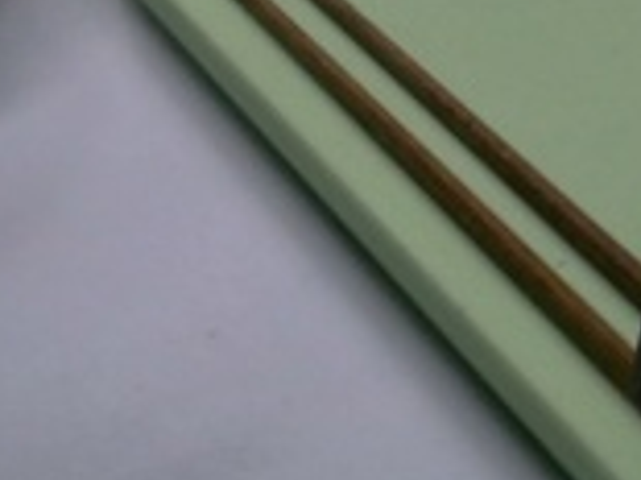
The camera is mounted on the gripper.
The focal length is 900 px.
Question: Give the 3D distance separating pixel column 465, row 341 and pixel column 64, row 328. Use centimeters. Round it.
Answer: 7

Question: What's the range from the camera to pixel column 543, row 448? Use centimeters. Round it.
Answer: 18

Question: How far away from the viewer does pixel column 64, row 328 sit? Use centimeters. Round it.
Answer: 16

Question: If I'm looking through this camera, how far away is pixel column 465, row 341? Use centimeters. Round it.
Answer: 18

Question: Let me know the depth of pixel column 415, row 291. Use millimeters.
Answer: 184

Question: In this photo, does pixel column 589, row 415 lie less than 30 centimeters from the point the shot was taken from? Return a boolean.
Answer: True

